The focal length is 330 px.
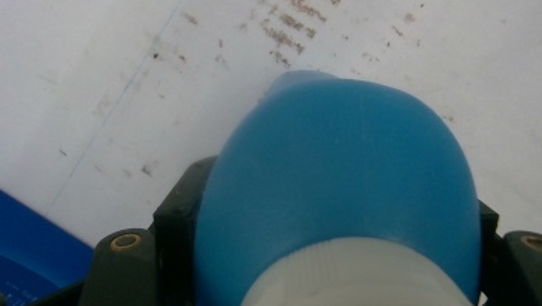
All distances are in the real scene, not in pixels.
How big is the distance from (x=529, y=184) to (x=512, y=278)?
0.211 metres

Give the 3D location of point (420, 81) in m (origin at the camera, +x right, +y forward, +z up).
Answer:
(0.098, 0.211, 0.047)

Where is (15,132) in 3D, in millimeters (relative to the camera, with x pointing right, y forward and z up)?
(-179, 230, 15)

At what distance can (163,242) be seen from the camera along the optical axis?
7.9cm

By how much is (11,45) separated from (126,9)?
0.270ft

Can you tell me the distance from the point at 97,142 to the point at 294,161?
201 mm

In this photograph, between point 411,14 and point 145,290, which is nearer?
point 145,290

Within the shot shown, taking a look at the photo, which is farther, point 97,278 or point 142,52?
point 142,52

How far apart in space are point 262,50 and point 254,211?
0.160 m

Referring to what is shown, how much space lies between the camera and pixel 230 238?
0.233ft

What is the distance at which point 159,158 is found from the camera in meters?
0.229

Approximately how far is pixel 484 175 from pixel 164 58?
0.234 metres

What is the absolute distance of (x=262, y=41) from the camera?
0.209 m

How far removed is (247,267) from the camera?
67 millimetres

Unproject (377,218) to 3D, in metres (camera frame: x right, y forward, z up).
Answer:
(0.022, 0.066, -0.014)

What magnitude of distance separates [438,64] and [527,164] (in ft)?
0.323

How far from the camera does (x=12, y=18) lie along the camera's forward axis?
21.3 centimetres

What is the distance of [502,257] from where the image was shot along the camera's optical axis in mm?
70

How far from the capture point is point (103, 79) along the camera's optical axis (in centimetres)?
21.9

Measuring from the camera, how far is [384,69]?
0.210 meters

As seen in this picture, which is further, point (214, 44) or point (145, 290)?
point (214, 44)
